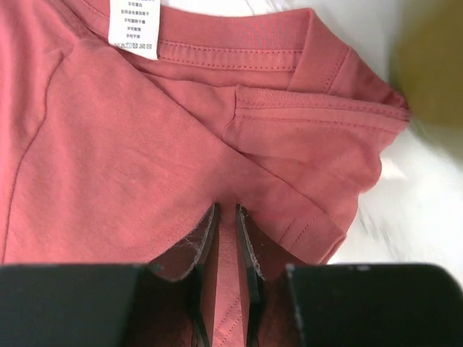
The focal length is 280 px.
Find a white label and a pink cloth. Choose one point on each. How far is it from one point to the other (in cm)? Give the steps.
White label: pixel (134, 18), depth ≈ 15.4 cm
Pink cloth: pixel (257, 112), depth ≈ 14.4 cm
Offset across the image ≈ 8.6 cm
Depth offset = 15.4 − 14.4 = 1.0 cm
Total distance = √(offset across the image² + depth offset²) = √(8.6² + 1.0²) = 8.7 cm
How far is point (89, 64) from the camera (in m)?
0.158
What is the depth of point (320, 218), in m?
0.140
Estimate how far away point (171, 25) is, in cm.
15.4
